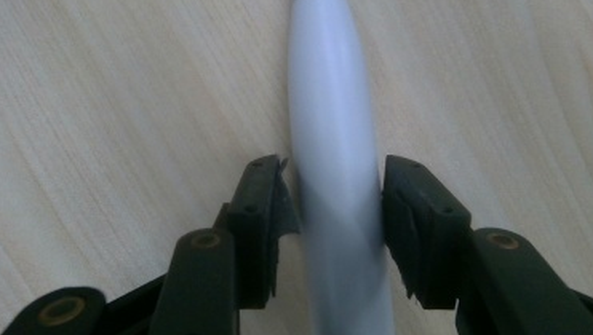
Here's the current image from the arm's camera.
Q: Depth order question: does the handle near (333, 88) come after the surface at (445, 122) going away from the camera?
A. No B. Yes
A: A.
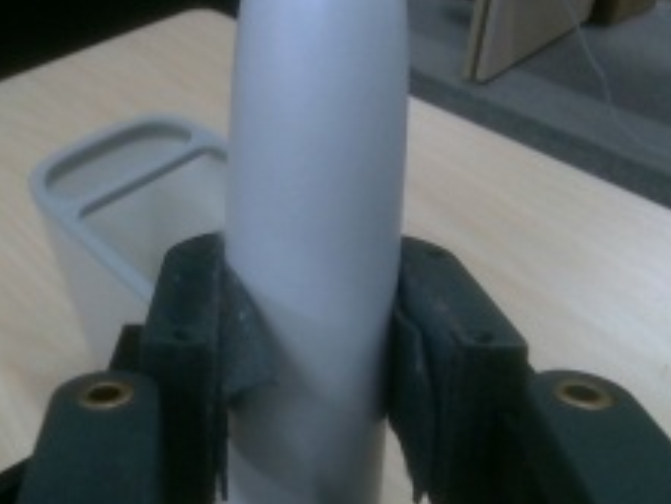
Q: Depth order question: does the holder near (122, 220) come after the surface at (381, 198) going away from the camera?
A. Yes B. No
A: A.
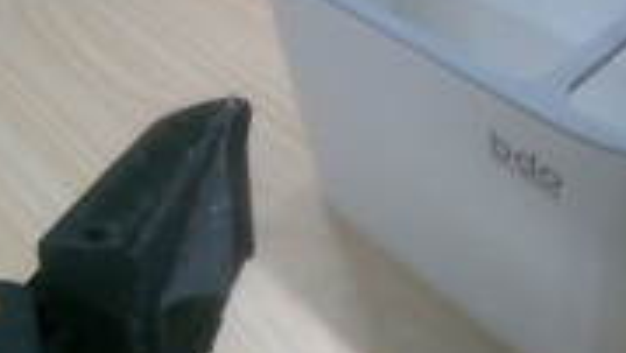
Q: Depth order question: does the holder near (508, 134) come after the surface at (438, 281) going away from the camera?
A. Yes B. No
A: B.
